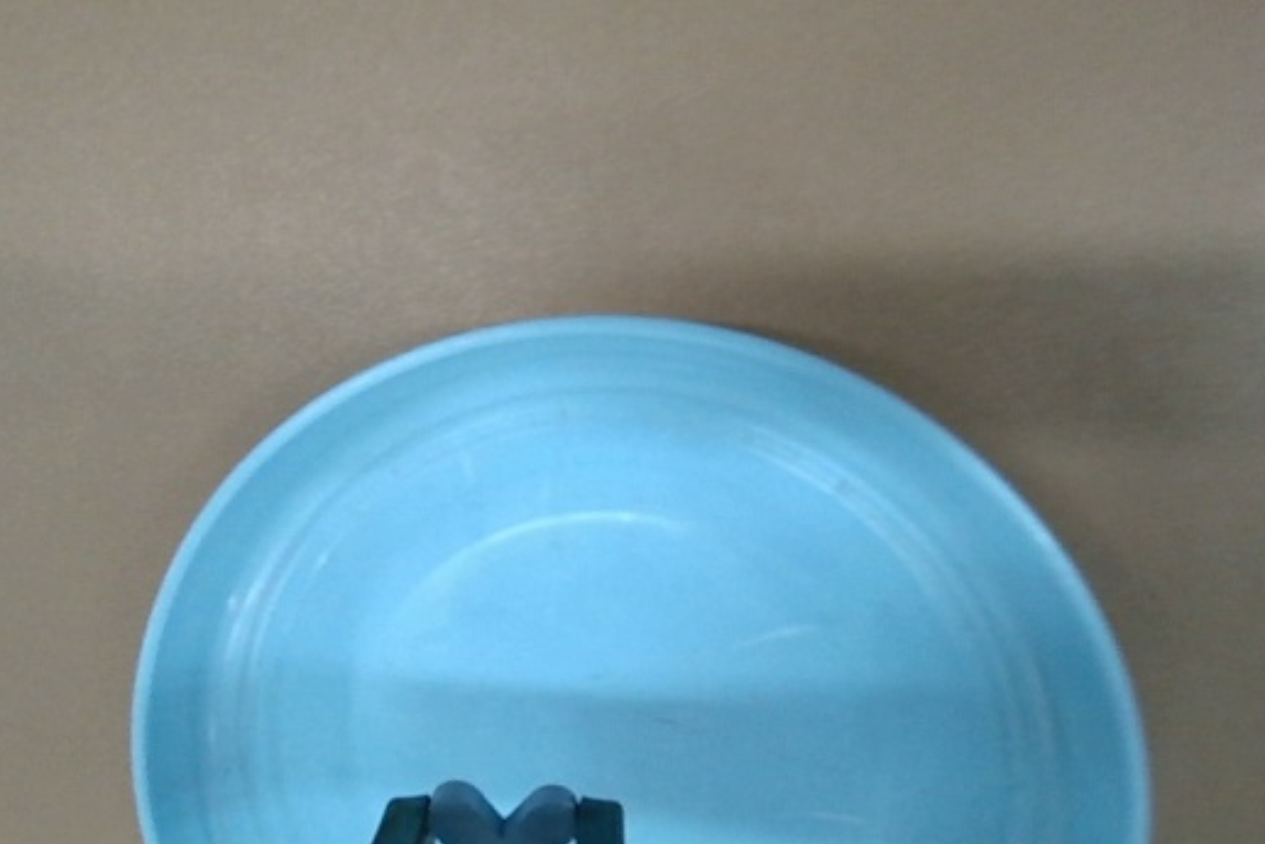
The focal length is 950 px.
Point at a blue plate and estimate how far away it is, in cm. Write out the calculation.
Position in the image: (664, 568)
Edges: (159, 596), (1142, 738)
Apparent span = √((1142 - 159)² + (738 - 596)²) = 993 px
Physical span ≈ 18.5 cm
Distance from the camera = focal length × physical span / apparent span = 950 × 18.5 / 993 = 17.7 cm
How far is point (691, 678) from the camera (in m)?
0.20
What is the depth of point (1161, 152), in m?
0.17
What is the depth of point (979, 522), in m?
0.17
